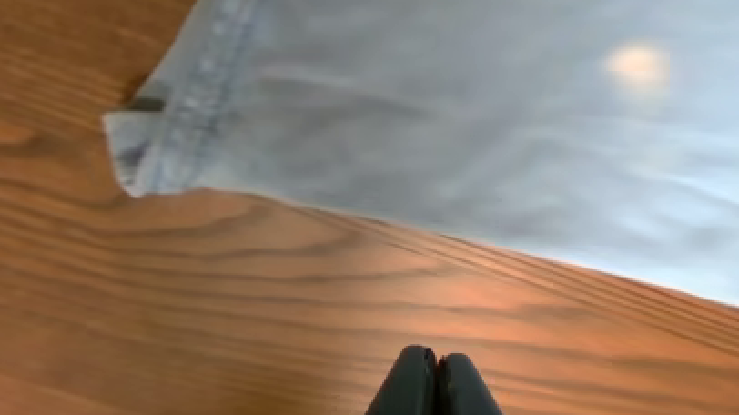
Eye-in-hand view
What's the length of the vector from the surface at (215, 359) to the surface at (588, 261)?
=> 14.3 cm.
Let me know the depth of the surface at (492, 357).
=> 21.3 cm.
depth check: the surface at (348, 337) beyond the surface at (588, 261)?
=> Yes.
